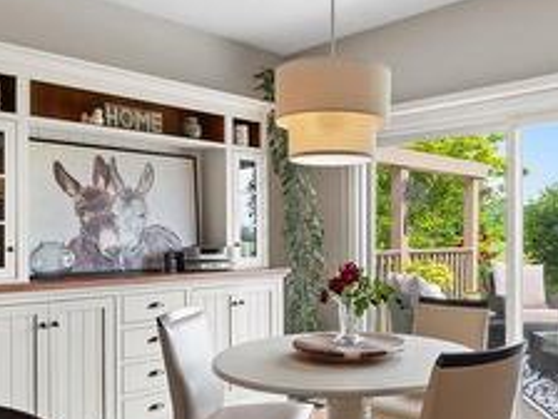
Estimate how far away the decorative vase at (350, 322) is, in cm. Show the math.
Edge pixels: (349, 301), (349, 345)
Actual size ≈ 20.0 cm
Size in the image = 345 - 301 = 44 px
Focal length ≈ 590 px
Depth = focal length * actual size / size in the image = 590 * 20.0 / 44 = 268.2 cm
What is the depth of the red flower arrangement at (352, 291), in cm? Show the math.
Edge pixels: (337, 269), (387, 302)
Actual size ≈ 25.8 cm
Size in the image = sqrt((387 - 337)^2 + (302 - 269)^2) = 60 px
Depth = focal length * actual size / size in the image = 590 * 25.8 / 60 = 253.7 cm
